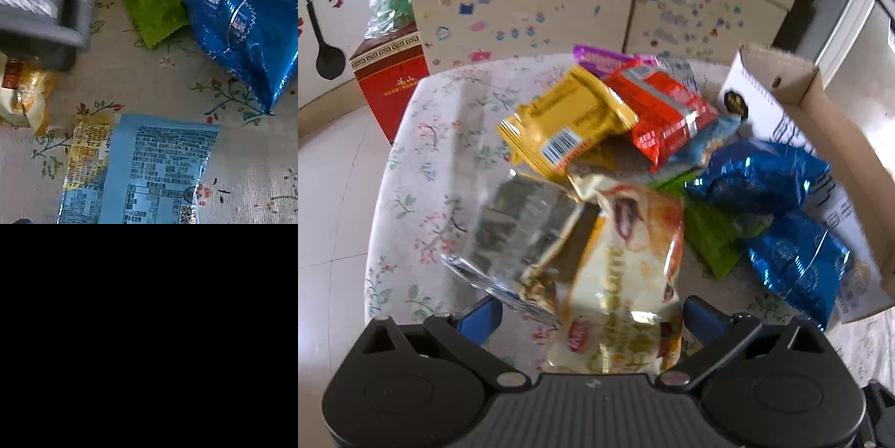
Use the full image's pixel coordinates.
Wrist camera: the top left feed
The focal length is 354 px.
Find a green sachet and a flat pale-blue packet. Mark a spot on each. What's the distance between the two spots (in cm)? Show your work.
Green sachet: pixel (150, 3), depth ≈ 19.4 cm
Flat pale-blue packet: pixel (136, 199), depth ≈ 15.3 cm
Offset across the image ≈ 10.5 cm
Depth offset = 19.4 - 15.3 = 4.1 cm
Straight-line distance = √(offset across the image² + depth offset²) = √(10.5² + 4.1²) = 11.3 cm
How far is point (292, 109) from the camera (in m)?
0.170
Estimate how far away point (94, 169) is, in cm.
16.2
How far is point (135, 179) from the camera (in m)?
0.157
